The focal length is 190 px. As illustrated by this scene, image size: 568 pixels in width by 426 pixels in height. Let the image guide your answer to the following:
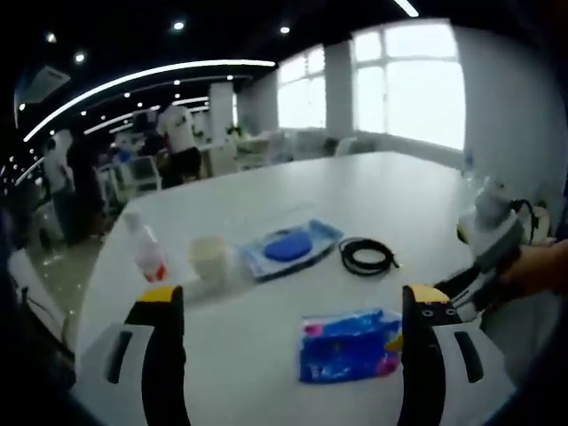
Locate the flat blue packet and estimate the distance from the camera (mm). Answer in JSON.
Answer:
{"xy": [288, 248], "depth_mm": 383}

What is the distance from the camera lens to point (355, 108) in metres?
2.525

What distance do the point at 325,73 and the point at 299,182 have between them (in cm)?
300.2

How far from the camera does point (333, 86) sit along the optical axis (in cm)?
266.8

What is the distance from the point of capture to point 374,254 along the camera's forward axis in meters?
0.366

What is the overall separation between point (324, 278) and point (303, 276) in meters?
0.039

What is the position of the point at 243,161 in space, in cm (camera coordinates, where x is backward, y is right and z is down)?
(-311.7, -82.9, -80.2)

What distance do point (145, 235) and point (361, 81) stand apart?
3.147m

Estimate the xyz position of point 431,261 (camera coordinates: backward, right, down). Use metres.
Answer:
(-0.318, 0.307, 0.116)

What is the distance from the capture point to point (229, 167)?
9.894 feet

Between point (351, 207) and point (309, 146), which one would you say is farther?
point (309, 146)

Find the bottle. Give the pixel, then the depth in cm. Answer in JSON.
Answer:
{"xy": [147, 254], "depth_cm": 20.8}

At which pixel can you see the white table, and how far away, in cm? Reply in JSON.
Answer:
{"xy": [374, 191], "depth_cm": 70.9}

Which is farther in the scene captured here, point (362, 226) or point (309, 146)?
point (309, 146)

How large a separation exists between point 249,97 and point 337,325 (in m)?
6.468

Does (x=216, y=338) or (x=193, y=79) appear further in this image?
(x=193, y=79)

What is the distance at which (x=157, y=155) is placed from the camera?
1.896 meters

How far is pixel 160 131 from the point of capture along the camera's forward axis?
1.943 meters

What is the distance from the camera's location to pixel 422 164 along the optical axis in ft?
4.197

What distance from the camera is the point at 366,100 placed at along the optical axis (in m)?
2.349
